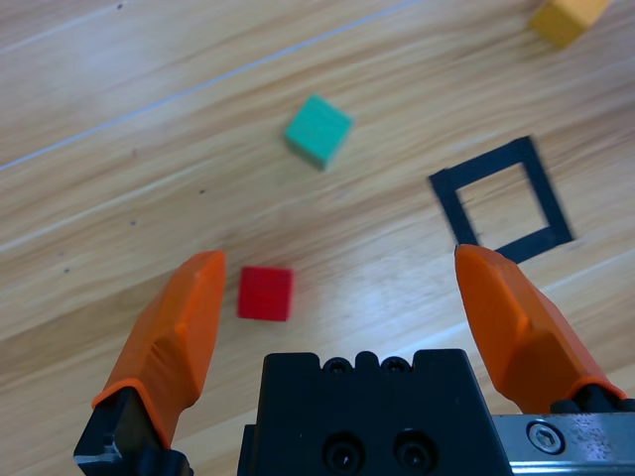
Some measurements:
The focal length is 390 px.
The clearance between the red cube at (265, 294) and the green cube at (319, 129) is 8.5 cm.
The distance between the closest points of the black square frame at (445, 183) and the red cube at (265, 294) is 14.3 cm.
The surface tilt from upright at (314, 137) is 89 degrees.
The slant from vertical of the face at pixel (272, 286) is 88 degrees.
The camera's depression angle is 87 degrees.
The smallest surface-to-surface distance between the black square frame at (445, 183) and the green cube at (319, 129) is 8.4 cm.
